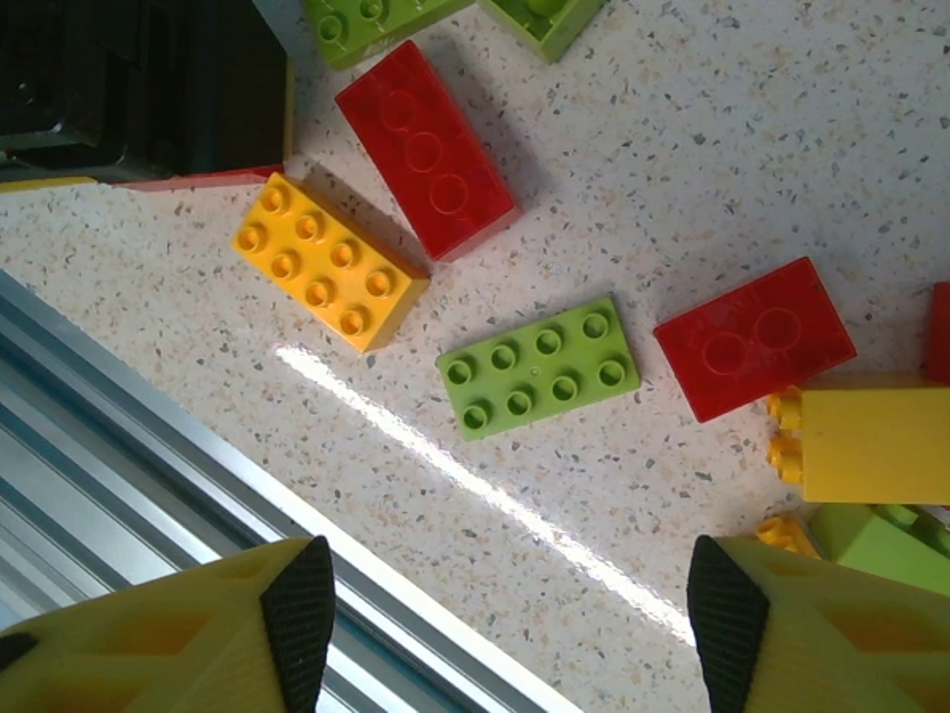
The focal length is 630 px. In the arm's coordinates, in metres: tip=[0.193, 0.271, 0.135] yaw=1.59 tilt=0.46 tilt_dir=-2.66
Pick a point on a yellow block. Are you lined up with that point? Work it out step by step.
Yellow block: pixel (861, 437)
Spot straight below the gripper: (587, 419)
Gap right in the image ~ 0.077 m
Gap up in the image ~ 0.004 m
Image right, in the arm's axes = (cos(yaw), sin(yaw)) = (cos(1.59), sin(1.59)) = (-0.019, 1.000)
Image up, in the arm's axes = (-sin(yaw), cos(yaw)) = (-1.000, -0.019)
Move = gap right * image right + gap up * image up = 0.077 * (-0.019, 1.000) + 0.004 * (-1.000, -0.019) = (-0.005, 0.077) m
New position = tip + move = (0.193, 0.271) + (-0.005, 0.077) = (0.188, 0.348) m
Length of the move = sqrt((-0.005)**2 + 0.077**2) = 0.077 m
Lined up (within 0.02 m)? 0.077 >= 0.02, so no
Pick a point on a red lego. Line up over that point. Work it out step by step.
Red lego: pixel (400, 110)
Spot straight below the gripper: (587, 419)
Gap right in the image ~ -0.057 m
Gap up in the image ~ 0.103 m
Image right, in the arm's axes = (cos(yaw), sin(yaw)) = (cos(1.59), sin(1.59)) = (-0.019, 1.000)
Image up, in the arm's axes = (-sin(yaw), cos(yaw)) = (-1.000, -0.019)
Move = gap right * image right + gap up * image up = -0.057 * (-0.019, 1.000) + 0.103 * (-1.000, -0.019) = (-0.102, -0.059) m
New position = tip + move = (0.193, 0.271) + (-0.102, -0.059) = (0.091, 0.212) m
Length of the move = sqrt((-0.102)**2 + (-0.059)**2) = 0.118 m
Lined up before the move (within 0.02 m)? 0.118 >= 0.02, so no
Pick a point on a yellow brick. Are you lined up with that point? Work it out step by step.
Yellow brick: pixel (302, 243)
Spot straight below the gripper: (587, 419)
Gap right in the image ~ -0.094 m
Gap up in the image ~ 0.062 m
Image right, in the arm's axes = (cos(yaw), sin(yaw)) = (cos(1.59), sin(1.59)) = (-0.019, 1.000)
Image up, in the arm's axes = (-sin(yaw), cos(yaw)) = (-1.000, -0.019)
Move = gap right * image right + gap up * image up = -0.094 * (-0.019, 1.000) + 0.062 * (-1.000, -0.019) = (-0.060, -0.095) m
New position = tip + move = (0.193, 0.271) + (-0.060, -0.095) = (0.133, 0.176) m
Length of the move = sqrt((-0.060)**2 + (-0.095)**2) = 0.112 m
Lined up (within 0.02 m)? 0.112 >= 0.02, so no
